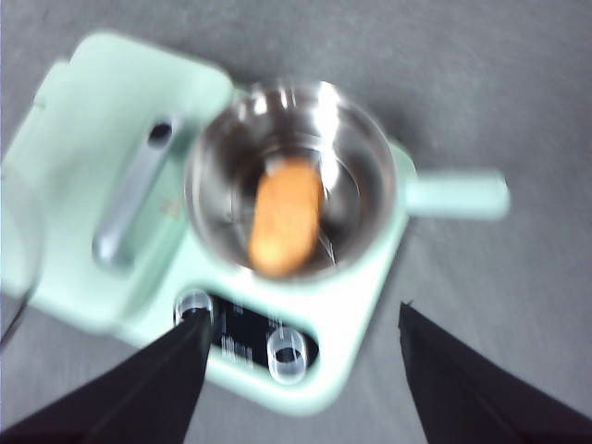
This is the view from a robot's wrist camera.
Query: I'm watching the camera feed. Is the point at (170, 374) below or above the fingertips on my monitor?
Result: The point at (170, 374) appears below the fingertips in the image.
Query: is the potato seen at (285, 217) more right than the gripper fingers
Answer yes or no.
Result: no
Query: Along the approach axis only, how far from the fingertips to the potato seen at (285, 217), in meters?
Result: 0.170 meters in the pointing direction.
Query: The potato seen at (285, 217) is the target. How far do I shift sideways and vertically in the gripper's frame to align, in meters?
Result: Move the gripper 0.013 meters to the left and 0.032 meters down.
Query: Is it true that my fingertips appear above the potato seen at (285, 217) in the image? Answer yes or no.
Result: No.
